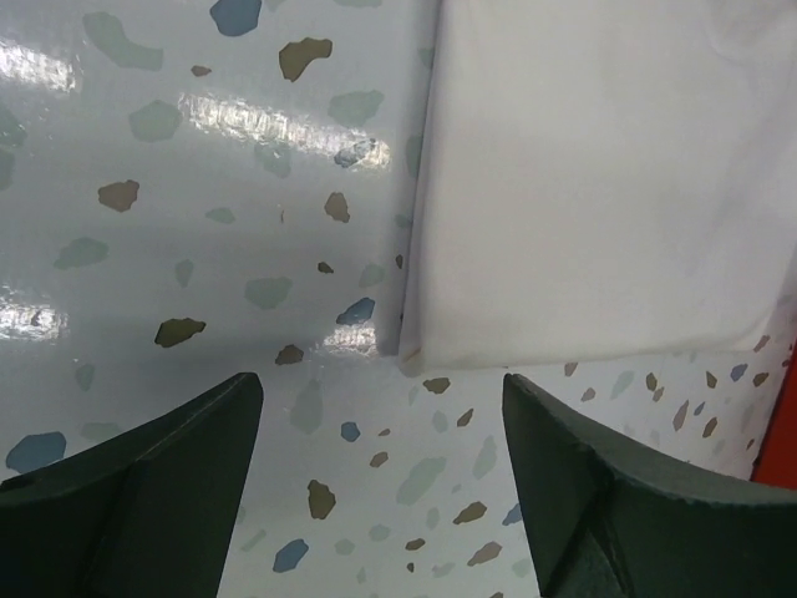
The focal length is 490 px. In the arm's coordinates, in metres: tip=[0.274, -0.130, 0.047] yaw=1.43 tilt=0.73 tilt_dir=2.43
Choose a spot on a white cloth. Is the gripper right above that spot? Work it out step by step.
White cloth: pixel (607, 204)
Spot straight below the gripper: (337, 344)
Error right in the image ≈ 0.118 m
Error up in the image ≈ 0.051 m
Image right, in the arm's axes = (cos(yaw), sin(yaw)) = (cos(1.43), sin(1.43)) = (0.140, 0.990)
Image up, in the arm's axes = (-sin(yaw), cos(yaw)) = (-0.990, 0.140)
Move = error right · image right + error up · image up = 0.118 · (0.140, 0.990) + 0.051 · (-0.990, 0.140) = (-0.034, 0.124) m
Target = tip + move = (0.274, -0.130) + (-0.034, 0.124) = (0.240, -0.006) m
Distance to move = √((-0.034)² + 0.124²) = 0.129 m
Lined up (within 0.02 m)? 0.129 ≥ 0.02, so no
